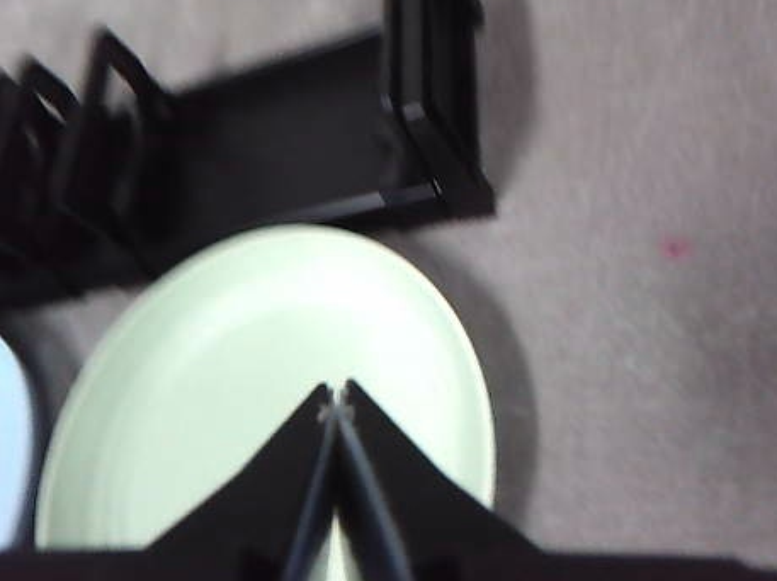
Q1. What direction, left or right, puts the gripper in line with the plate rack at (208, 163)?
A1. Looks like left.

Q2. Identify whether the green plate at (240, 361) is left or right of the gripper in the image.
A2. Easy: left.

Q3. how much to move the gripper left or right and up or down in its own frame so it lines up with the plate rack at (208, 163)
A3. To center the plate rack at (208, 163) on the tool axis, the gripper moves 2.7 inches left and 1.2 inches down.

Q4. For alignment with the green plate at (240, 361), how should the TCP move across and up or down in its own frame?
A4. The gripper should go 1.7 inches left and 3.9 inches down.

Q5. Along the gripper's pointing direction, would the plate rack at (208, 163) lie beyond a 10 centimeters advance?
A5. yep

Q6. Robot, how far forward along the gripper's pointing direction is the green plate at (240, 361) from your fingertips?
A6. That'd be 7.6 inches.

